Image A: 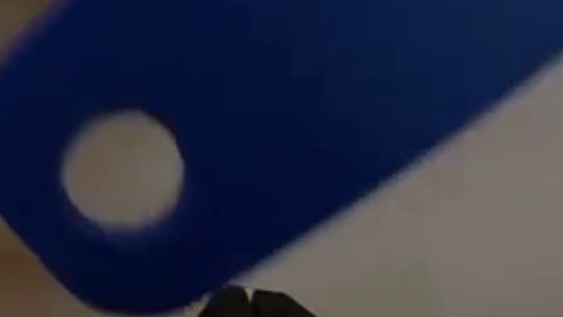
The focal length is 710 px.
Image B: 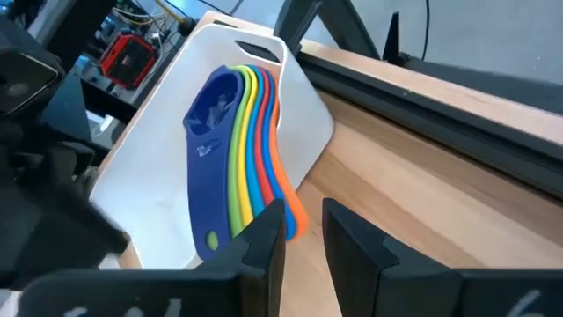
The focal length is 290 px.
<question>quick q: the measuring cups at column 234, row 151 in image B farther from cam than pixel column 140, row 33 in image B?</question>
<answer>No</answer>
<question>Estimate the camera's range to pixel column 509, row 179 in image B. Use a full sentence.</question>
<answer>Looking through the camera, pixel column 509, row 179 in image B is about 146 mm away.</answer>
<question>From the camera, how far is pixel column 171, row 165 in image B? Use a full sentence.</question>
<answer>Judging by eye, pixel column 171, row 165 in image B is 294 mm from the camera.</answer>
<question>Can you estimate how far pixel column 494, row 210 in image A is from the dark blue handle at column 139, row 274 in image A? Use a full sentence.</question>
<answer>The estimated distance from pixel column 494, row 210 in image A to the dark blue handle at column 139, row 274 in image A is 112 mm.</answer>
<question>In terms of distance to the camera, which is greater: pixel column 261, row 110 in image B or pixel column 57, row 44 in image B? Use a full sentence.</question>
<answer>Of pixel column 261, row 110 in image B and pixel column 57, row 44 in image B, the more distant from the viewpoint is pixel column 57, row 44 in image B.</answer>
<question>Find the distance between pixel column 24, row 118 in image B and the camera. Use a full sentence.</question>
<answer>Measured from the camera, pixel column 24, row 118 in image B is 169 mm away.</answer>
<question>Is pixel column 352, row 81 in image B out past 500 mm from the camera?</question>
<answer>No</answer>
